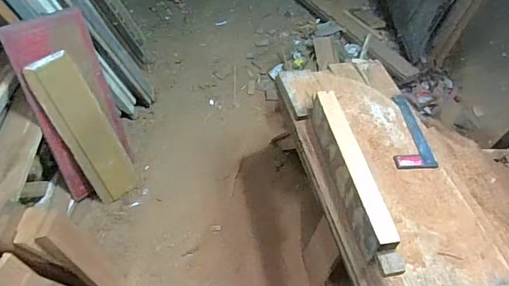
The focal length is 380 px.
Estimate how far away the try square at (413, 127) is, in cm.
121.2
